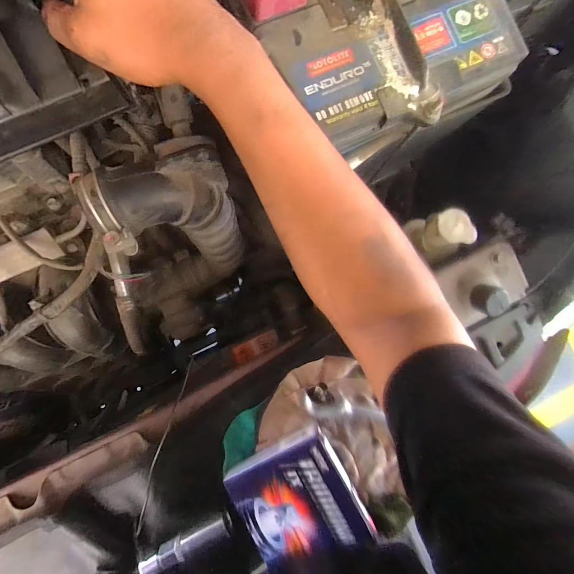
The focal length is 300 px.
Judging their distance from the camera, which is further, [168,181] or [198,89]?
[168,181]

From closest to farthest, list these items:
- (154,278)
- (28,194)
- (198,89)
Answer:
1. (198,89)
2. (28,194)
3. (154,278)

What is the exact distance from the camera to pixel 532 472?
15.5cm

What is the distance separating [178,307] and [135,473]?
0.214 metres

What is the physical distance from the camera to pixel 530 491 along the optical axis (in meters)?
0.152

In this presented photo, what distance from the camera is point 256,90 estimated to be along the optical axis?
18.7 centimetres

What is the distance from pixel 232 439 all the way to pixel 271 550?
9.7 cm

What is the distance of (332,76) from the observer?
0.254m

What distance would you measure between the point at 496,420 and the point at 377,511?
0.171 metres

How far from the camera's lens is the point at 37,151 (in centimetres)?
30.4

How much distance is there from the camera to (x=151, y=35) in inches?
6.95

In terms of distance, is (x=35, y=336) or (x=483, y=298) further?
(x=35, y=336)

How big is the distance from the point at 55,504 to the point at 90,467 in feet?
0.128

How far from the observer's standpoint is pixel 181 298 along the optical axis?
17.40 inches

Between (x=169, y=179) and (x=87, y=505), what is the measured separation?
11.82 inches

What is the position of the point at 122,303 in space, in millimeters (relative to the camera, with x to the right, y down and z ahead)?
(-187, 18, 344)

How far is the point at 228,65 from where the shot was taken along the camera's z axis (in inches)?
7.13

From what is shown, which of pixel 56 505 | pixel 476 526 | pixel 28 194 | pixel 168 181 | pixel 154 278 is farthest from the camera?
pixel 154 278

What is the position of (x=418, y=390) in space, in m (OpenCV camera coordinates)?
(0.084, 0.066, 0.194)

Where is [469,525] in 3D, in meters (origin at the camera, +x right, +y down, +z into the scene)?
(0.100, 0.130, 0.166)

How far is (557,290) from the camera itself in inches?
13.49

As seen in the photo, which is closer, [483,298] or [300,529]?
[300,529]

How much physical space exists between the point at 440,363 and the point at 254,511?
0.212 meters
